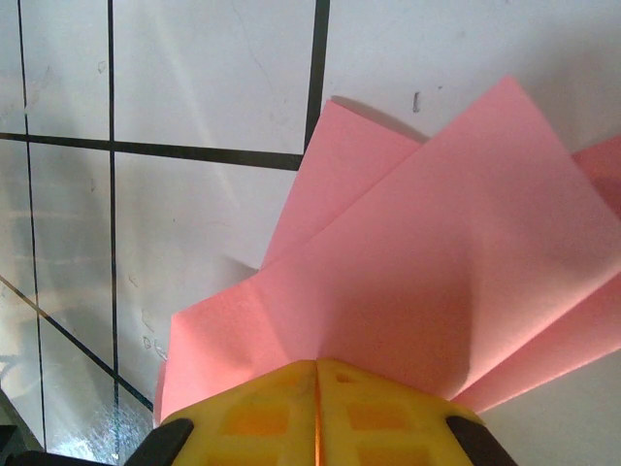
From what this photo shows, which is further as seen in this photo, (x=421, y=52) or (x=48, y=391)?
(x=48, y=391)

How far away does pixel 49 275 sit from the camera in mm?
210

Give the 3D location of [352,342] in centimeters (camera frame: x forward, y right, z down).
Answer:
(8.3, 0.9, 2.3)

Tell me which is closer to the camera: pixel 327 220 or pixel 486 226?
pixel 486 226

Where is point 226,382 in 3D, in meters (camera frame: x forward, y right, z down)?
(0.114, -0.025, 0.044)

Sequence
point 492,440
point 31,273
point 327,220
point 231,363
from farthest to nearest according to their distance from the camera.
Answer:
point 31,273 > point 231,363 > point 327,220 > point 492,440

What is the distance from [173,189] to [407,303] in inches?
3.47

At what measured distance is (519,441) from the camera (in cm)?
6.8

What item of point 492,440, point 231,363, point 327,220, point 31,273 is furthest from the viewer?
point 31,273

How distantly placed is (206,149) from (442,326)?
83 mm

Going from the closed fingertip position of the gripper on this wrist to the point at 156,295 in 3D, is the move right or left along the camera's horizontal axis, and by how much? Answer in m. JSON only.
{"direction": "left", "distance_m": 0.059}

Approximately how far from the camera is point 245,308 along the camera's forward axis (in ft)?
0.351

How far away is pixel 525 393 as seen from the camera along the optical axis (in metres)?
0.066

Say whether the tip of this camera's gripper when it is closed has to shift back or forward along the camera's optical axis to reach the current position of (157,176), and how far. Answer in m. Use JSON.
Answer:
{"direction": "forward", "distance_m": 0.039}

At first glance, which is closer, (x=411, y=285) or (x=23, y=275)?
(x=411, y=285)

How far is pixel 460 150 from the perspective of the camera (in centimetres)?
6.6

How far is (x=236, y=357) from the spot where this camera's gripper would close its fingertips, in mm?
31

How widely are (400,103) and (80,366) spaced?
0.673 ft

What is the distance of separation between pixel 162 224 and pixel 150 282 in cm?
2.4

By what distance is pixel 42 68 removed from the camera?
0.613ft

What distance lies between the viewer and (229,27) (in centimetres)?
10.3

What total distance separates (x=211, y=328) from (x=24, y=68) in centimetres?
18.9

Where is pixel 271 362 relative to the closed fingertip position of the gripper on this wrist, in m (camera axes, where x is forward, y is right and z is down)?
(0.008, -0.012, -0.001)

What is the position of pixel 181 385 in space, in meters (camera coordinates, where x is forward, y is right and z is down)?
(0.129, -0.043, 0.050)

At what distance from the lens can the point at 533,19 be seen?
0.198 feet

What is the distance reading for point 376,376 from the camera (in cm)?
7.8

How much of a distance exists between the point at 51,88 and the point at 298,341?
179 millimetres
